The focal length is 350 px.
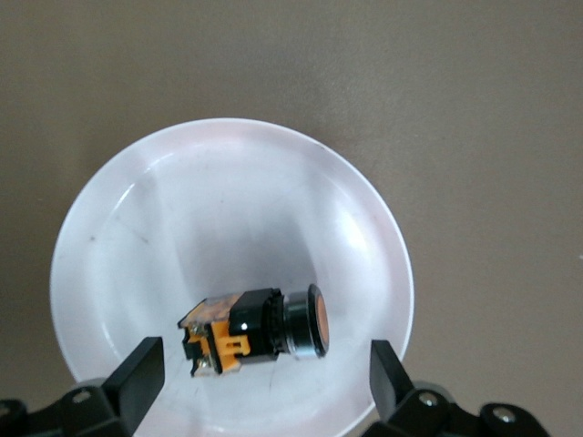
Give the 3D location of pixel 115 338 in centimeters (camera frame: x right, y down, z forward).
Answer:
(-10.1, 6.7, 19.8)

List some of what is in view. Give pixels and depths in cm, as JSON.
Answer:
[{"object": "orange switch", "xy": [255, 328], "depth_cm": 15.9}]

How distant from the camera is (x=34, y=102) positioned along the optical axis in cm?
19.0

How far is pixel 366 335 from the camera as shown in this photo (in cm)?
19.4

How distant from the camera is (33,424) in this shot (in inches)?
3.99

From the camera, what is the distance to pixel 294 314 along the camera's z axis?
16.3 cm

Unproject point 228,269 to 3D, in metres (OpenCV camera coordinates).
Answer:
(-0.036, 0.027, 0.196)

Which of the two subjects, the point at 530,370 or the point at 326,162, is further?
the point at 530,370

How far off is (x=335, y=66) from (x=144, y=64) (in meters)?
0.102

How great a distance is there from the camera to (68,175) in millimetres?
195

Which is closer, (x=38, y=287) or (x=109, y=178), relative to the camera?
(x=109, y=178)

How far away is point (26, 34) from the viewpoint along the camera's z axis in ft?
0.609

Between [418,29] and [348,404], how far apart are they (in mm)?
206

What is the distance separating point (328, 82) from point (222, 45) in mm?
59

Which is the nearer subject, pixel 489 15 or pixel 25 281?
pixel 489 15

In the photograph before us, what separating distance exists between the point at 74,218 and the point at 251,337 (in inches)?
4.24

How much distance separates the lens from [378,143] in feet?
0.623

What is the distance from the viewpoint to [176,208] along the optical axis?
19.0 centimetres
